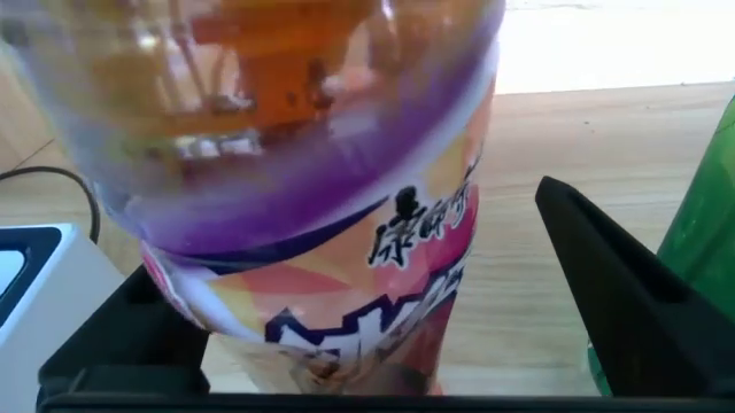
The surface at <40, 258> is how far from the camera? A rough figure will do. 16 cm
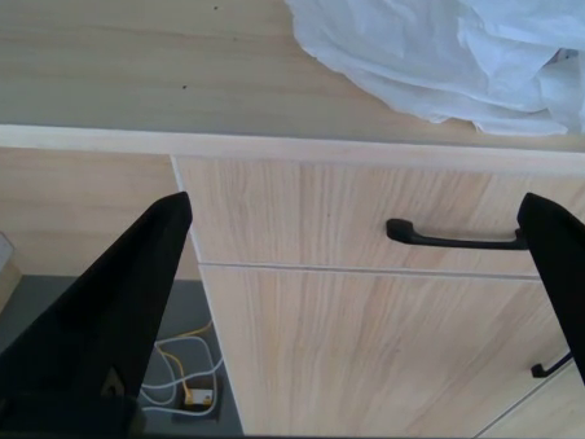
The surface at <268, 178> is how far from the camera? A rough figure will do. 32 cm
